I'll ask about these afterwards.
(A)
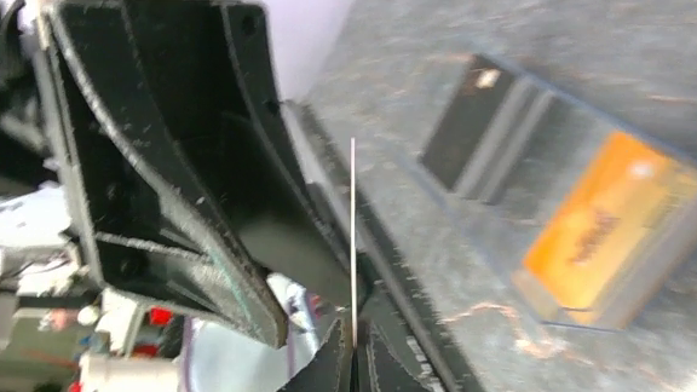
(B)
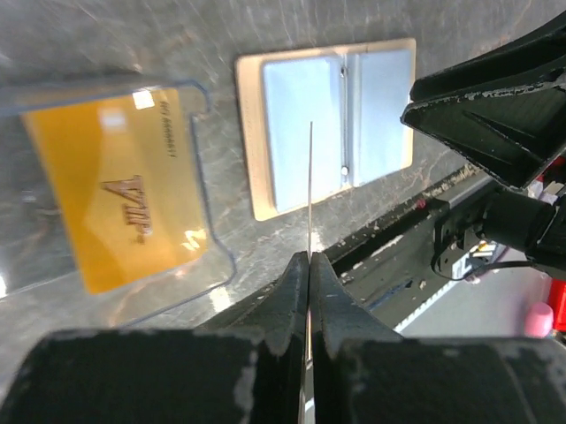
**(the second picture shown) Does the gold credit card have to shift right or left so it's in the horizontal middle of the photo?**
right

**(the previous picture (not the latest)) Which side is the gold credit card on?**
right

